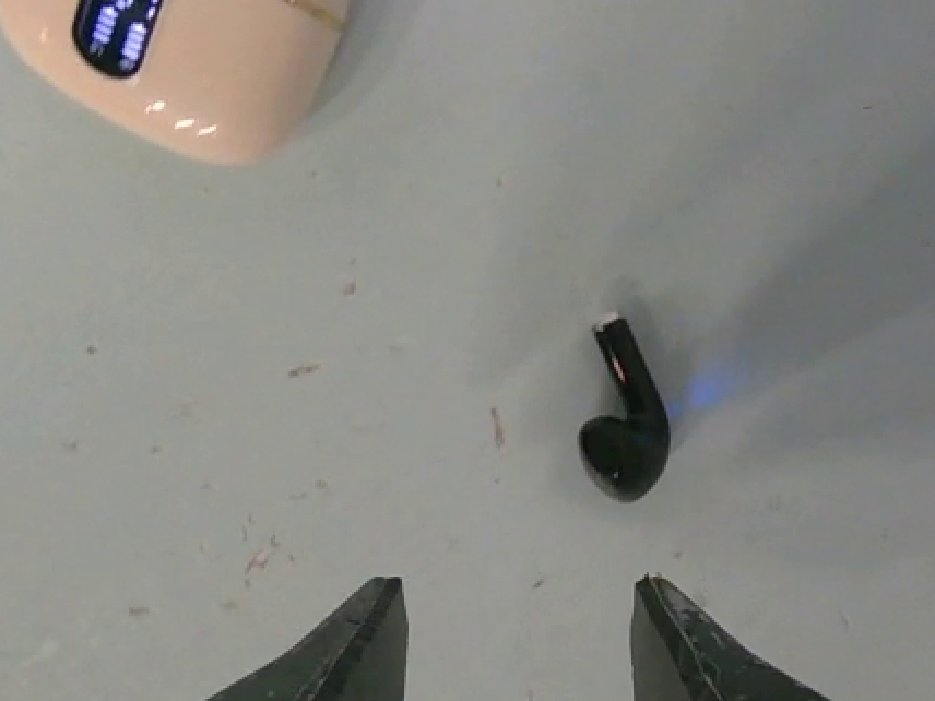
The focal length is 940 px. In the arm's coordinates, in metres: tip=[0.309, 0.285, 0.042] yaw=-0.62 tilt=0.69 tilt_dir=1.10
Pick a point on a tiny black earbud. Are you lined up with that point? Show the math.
Tiny black earbud: pixel (625, 442)
Going straight down, the gripper lands at: (538, 548)
Gap right in the image ≈ 0.017 m
Gap up in the image ≈ 0.022 m
Image right, in the arm's axes = (cos(yaw), sin(yaw)) = (cos(-0.62), sin(-0.62)) = (0.814, -0.581)
Image up, in the arm's axes = (-sin(yaw), cos(yaw)) = (0.581, 0.814)
Move = gap right × image right + gap up × image up = 0.017 × (0.814, -0.581) + 0.022 × (0.581, 0.814) = (0.027, 0.008) m
New position = tip + move = (0.309, 0.285) + (0.027, 0.008) = (0.336, 0.293) m
Distance to move = √(0.027² + 0.008²) = 0.028 m
Lined up (within 0.02 m)? 0.028 ≥ 0.02, so no
